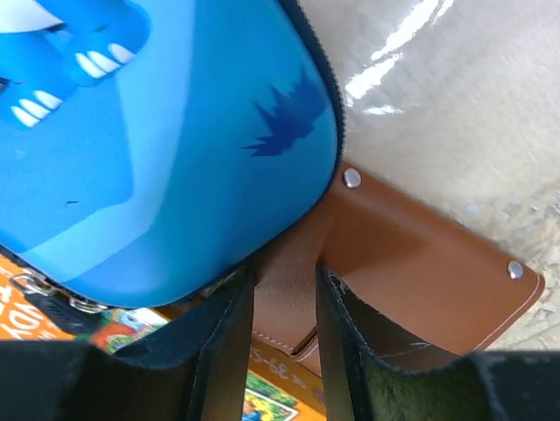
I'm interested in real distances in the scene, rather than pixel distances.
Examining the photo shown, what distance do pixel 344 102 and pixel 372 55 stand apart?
16mm

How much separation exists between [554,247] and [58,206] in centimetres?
17.2

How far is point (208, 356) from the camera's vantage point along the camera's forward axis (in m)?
0.07

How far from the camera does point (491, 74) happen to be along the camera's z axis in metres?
0.12

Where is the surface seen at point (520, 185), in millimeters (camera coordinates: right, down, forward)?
(86, -9, 142)

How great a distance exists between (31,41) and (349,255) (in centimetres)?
10.8

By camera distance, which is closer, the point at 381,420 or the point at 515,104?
the point at 381,420

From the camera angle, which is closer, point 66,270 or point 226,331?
point 226,331

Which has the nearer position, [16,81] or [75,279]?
[16,81]

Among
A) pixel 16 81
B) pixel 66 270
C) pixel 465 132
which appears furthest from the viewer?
pixel 465 132

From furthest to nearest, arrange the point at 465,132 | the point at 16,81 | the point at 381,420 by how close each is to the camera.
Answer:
the point at 465,132, the point at 16,81, the point at 381,420

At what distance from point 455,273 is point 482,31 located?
0.264ft

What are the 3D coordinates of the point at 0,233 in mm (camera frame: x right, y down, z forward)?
(-71, 6, 102)

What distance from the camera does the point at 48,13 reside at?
3.07 inches

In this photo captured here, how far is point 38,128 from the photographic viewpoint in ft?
0.29

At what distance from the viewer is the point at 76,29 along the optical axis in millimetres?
80

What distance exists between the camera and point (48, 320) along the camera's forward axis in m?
0.14

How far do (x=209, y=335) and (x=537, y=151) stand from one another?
0.12 meters

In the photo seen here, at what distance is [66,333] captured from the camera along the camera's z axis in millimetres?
144

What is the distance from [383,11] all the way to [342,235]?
0.07 metres

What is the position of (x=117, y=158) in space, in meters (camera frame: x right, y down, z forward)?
(-0.038, -0.012, 0.094)

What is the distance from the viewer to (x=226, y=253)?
0.394 ft

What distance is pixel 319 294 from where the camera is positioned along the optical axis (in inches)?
4.96
